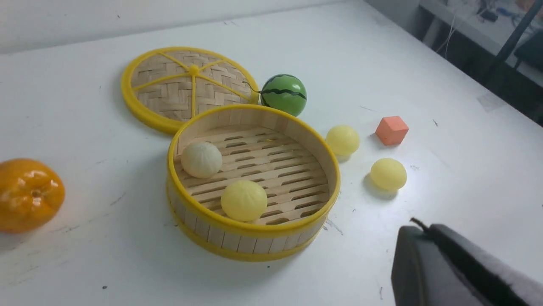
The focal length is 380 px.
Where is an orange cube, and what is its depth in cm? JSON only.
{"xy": [393, 128], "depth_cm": 62.3}
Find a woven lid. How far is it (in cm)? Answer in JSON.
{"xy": [181, 81], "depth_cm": 59.0}
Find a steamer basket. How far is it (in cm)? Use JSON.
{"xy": [278, 155], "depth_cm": 53.4}
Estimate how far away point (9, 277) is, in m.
0.378
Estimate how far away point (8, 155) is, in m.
0.479
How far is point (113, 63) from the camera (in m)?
0.651
